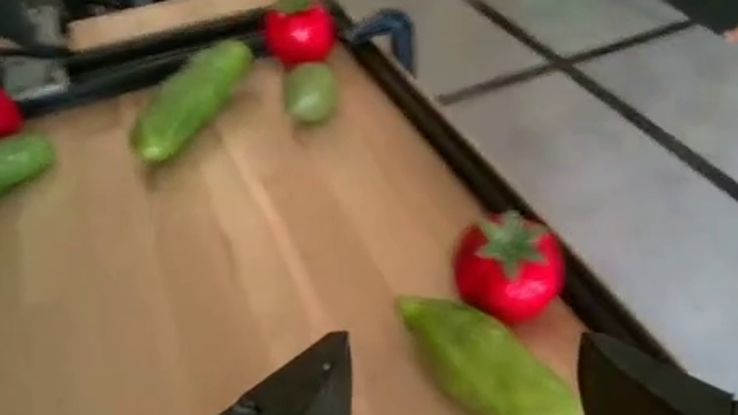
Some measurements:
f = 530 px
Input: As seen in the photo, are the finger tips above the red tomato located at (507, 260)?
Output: no
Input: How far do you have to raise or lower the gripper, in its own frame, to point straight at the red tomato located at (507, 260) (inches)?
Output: down 1.8 in
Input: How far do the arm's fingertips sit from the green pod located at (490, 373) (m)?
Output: 0.175 m
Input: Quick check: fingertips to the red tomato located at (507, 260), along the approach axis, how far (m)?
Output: 0.195 m
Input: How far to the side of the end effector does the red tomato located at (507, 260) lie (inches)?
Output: right 1.7 in
